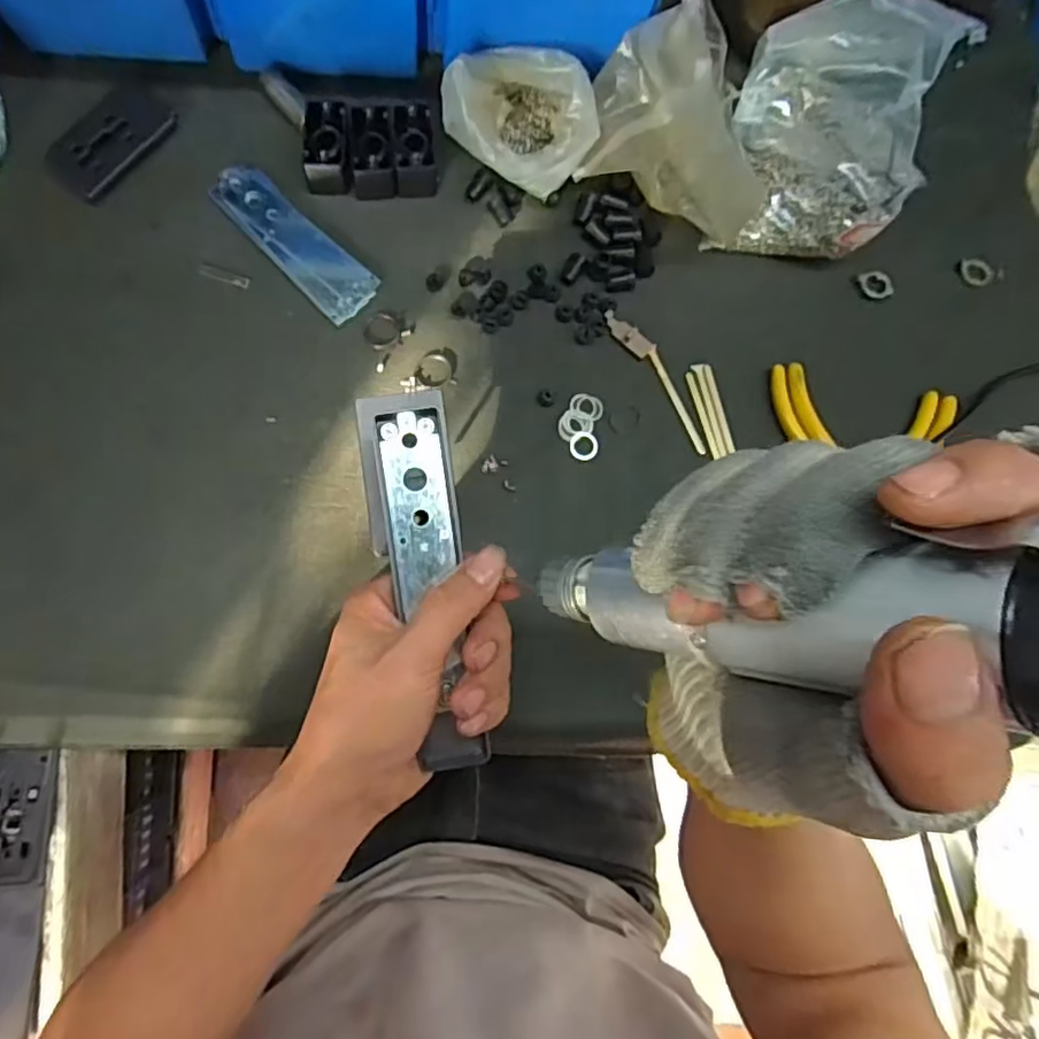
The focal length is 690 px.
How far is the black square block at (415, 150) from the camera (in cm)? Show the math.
Edge pixels: (411, 103), (418, 197)
Actual size: about 6.6 cm
Size in pixels = sqrt((418 - 411)^2 + (197 - 103)^2) = 94 px
Depth = focal length * actual size / size in pixels = 690 * 6.6 / 94 = 48.4 cm
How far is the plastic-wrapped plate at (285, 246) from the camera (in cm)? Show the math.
Edge pixels: (224, 169), (362, 309)
Actual size: about 13.8 cm
Size in pixels = sqrt((362 - 224)^2 + (309 - 169)^2) = 197 px
Depth = focal length * actual size / size in pixels = 690 * 13.8 / 197 = 48.3 cm
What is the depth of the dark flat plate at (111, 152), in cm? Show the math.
Edge pixels: (61, 184), (157, 96)
Actual size: about 9.2 cm
Size in pixels = sqrt((157 - 61)^2 + (184 - 96)^2) = 130 px
Depth = focal length * actual size / size in pixels = 690 * 9.2 / 130 = 48.8 cm
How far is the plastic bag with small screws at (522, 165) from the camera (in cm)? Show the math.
Edge pixels: (442, 121), (599, 121)
Actual size: about 10.8 cm
Size in pixels = 599 - 442 = 157 px
Depth = focal length * actual size / size in pixels = 690 * 10.8 / 157 = 47.5 cm
